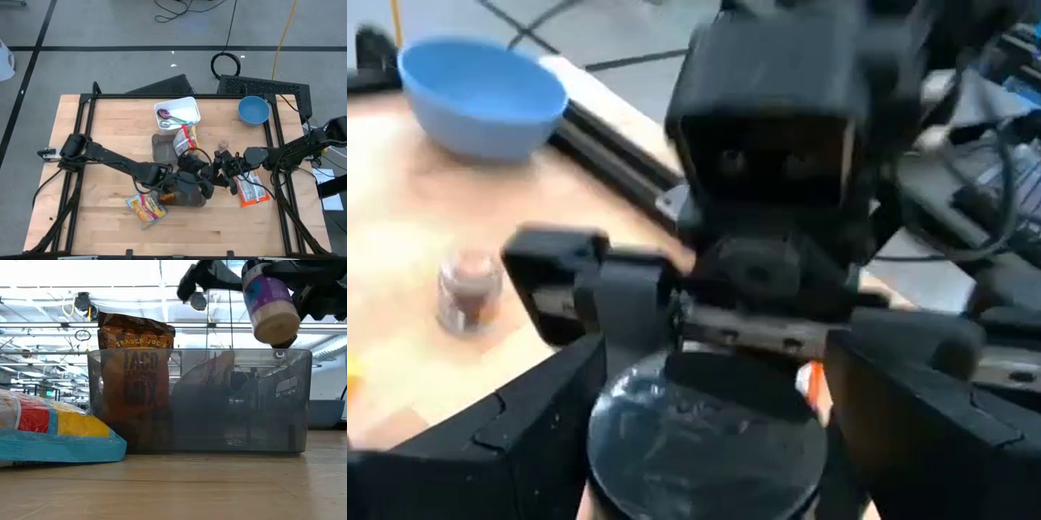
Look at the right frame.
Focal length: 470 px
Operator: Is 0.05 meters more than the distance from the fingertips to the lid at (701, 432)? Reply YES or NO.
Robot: YES
